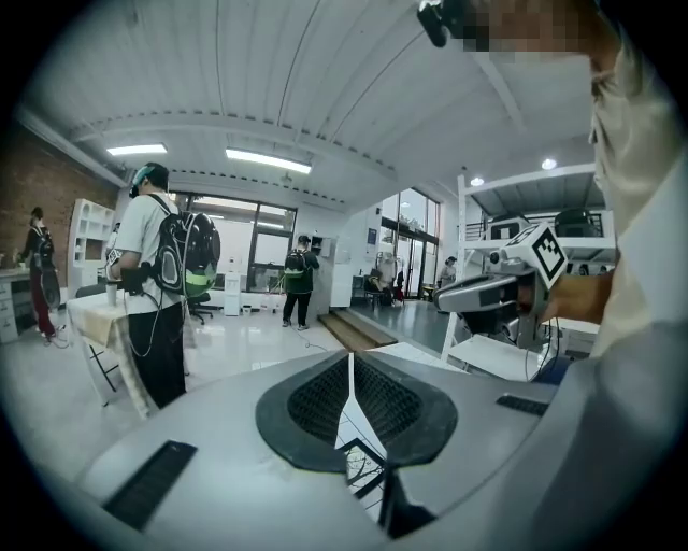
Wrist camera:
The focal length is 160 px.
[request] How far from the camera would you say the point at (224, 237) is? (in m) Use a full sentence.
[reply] The point at (224, 237) lies at roughly 3.2 meters from the camera.
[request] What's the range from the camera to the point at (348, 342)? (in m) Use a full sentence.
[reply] The z-distance from the camera to the point at (348, 342) is 2.4 meters.
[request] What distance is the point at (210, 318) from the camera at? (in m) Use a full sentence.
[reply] The range from the camera to the point at (210, 318) is 2.4 meters.
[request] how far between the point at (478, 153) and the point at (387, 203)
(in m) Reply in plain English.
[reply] Straight-line distance, the point at (478, 153) to the point at (387, 203): 4.0 meters.
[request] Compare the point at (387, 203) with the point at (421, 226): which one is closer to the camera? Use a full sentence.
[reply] For the point at (387, 203) versus the point at (421, 226), closer to the camera is the point at (387, 203).
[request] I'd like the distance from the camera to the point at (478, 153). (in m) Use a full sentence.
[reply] The camera sees the point at (478, 153) at a depth of 1.4 meters.
